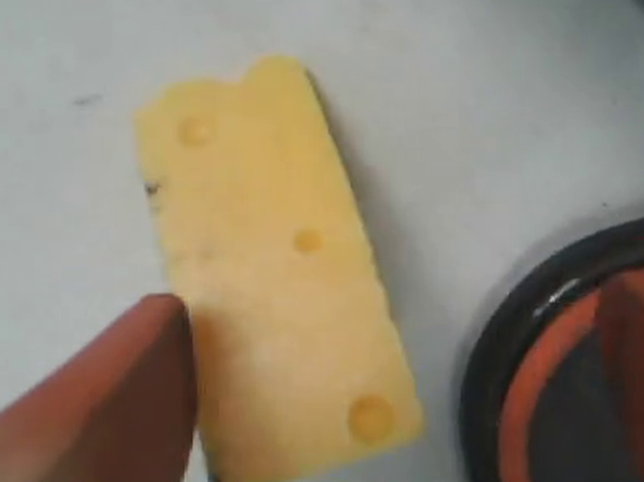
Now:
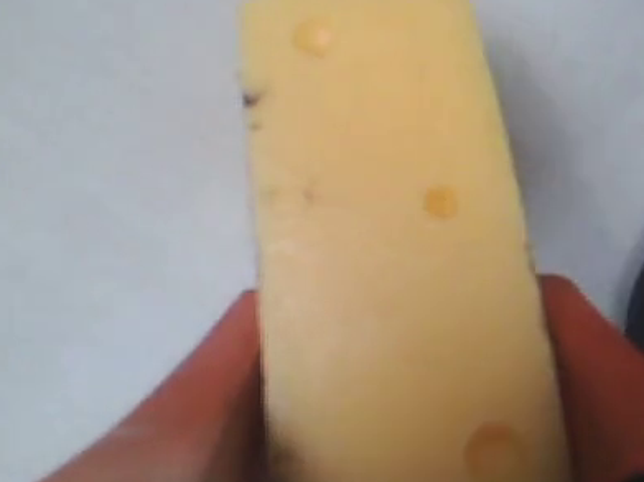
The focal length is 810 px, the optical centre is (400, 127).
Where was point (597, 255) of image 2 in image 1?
[439, 332]
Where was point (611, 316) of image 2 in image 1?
[452, 386]
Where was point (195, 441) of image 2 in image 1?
on the gripper
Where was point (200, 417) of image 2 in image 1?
on the gripper
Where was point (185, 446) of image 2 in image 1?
on the gripper
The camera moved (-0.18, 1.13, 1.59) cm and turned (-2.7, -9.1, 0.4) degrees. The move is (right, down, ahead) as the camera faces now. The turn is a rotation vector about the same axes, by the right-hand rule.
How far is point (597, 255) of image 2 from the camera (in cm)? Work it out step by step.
Same point in image 1: (439, 332)
Lens distortion: small
Corrected for the turn = (439, 332) rotated by (2.7, 9.1, -0.4) degrees = (570, 295)
Parallax in y = 295 - 255 = 40 px
Pixels from centre = 295 - 127 = 168 px
Depth = (focal length · move down - pixels from centre · move ahead) / parallax = (810 · 1.13 - 168 · 1.59) / 40 = (915.3 - 267.12) / 40 = 648.18 / 40 = 16.2 cm
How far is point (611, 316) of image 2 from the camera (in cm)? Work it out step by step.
Same point in image 1: (452, 386)
Lens distortion: small
Corrected for the turn = (452, 386) rotated by (2.7, 9.1, -0.4) degrees = (584, 349)
Parallax in y = 349 - 316 = 33 px
Pixels from centre = 349 - 127 = 222 px
Depth = (focal length · move down - pixels from centre · move ahead) / parallax = (810 · 1.13 - 222 · 1.59) / 33 = (915.3 - 352.98) / 33 = 562.32 / 33 = 17.0 cm
